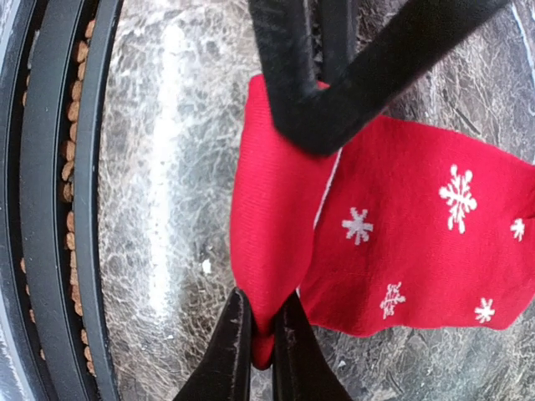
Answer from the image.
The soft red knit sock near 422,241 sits 6 centimetres from the gripper's fingertips.
